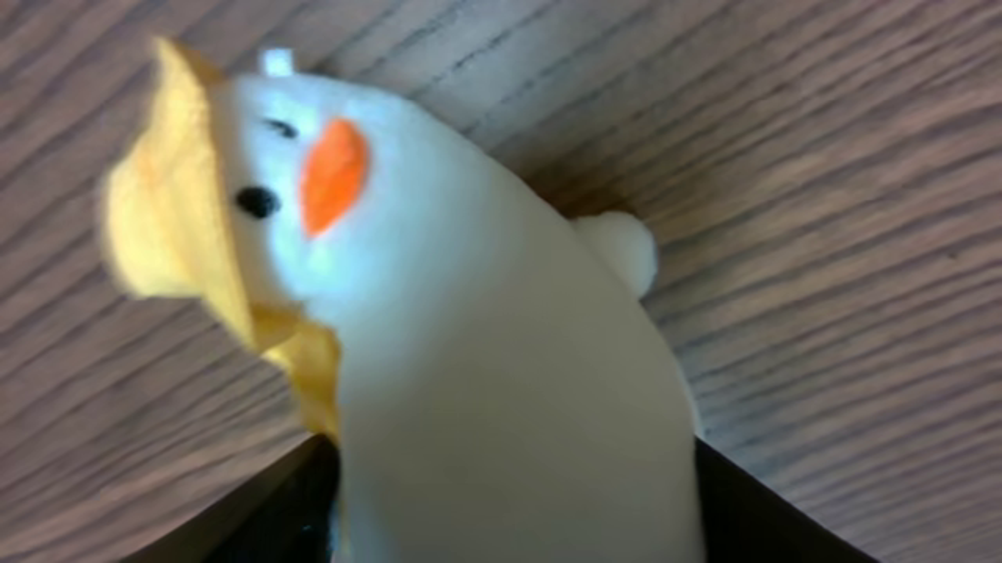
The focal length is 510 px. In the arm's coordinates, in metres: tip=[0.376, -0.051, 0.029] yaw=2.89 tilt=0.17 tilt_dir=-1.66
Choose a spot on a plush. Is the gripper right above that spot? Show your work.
Plush: at (307, 210)
Where the gripper would land: (500, 374)
Offset right in the picture ≈ -0.030 m
Offset up in the picture ≈ 0.048 m
Picture right, in the arm's axes = (cos(yaw), sin(yaw)) = (cos(2.89), sin(2.89)) = (-0.969, 0.249)
Picture up, in the arm's axes = (-sin(yaw), cos(yaw)) = (-0.249, -0.969)
Move = offset right * picture right + offset up * picture up = -0.030 * (-0.969, 0.249) + 0.048 * (-0.249, -0.969) = (0.017, -0.054) m
Goal = tip + move = (0.376, -0.051) + (0.017, -0.054) = (0.393, -0.105) m
Length of the move = sqrt(0.017^2 + (-0.054)^2) = 0.057 m
Lined up (within 0.02 m)? 0.057 >= 0.02, so no
